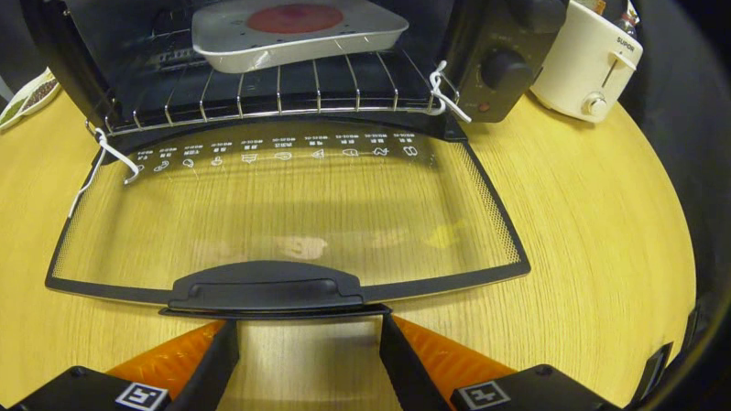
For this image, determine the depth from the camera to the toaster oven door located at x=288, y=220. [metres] The toaster oven door located at x=288, y=220 sits about 0.167 metres away.
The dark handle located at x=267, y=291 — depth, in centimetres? It's roughly 11.4 centimetres from the lens.
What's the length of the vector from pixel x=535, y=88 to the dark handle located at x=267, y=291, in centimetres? Around 36.3 centimetres, point to point.
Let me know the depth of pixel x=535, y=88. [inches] 11.1 inches.
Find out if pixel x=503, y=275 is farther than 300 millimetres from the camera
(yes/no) No.
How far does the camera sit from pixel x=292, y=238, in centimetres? Roughly 16.1 centimetres from the viewpoint.
